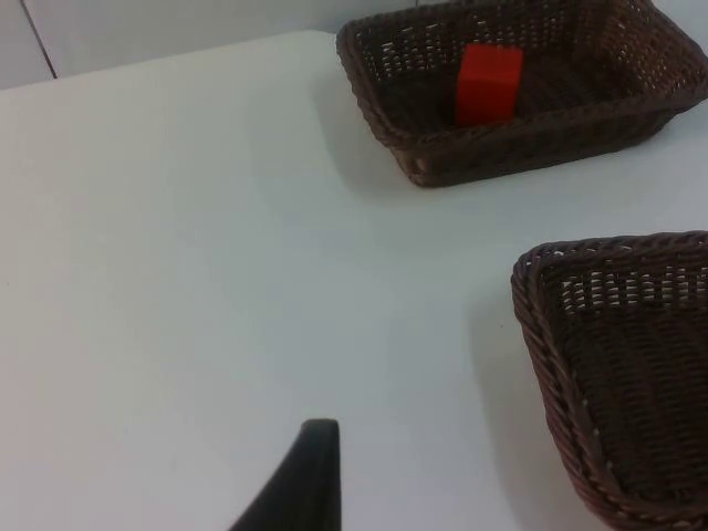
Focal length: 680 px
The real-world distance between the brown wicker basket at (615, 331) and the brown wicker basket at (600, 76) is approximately 296 mm.
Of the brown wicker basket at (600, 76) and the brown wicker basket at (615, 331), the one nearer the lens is the brown wicker basket at (615, 331).
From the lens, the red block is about 561 mm away.
